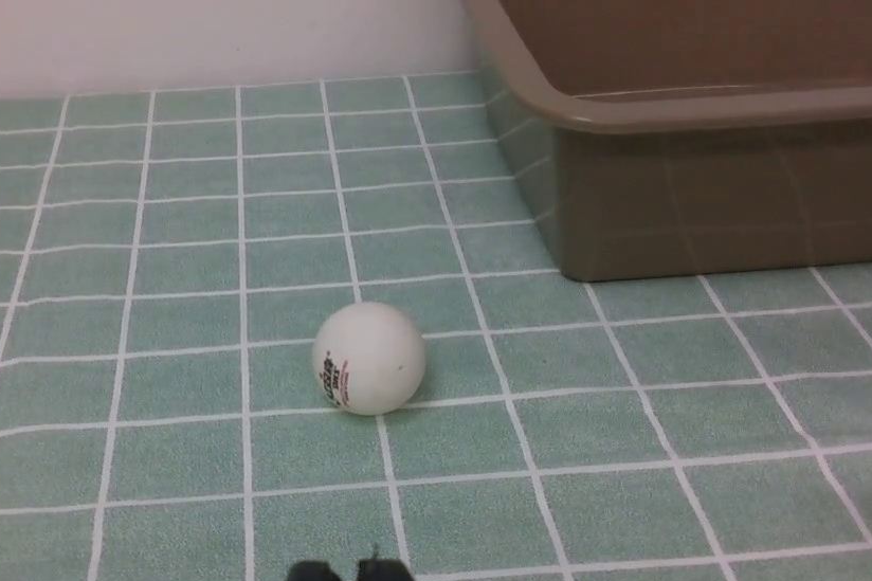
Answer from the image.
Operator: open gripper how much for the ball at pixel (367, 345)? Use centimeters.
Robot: My estimate is 3.8 cm.
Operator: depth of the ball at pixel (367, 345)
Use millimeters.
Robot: Approximately 314 mm.
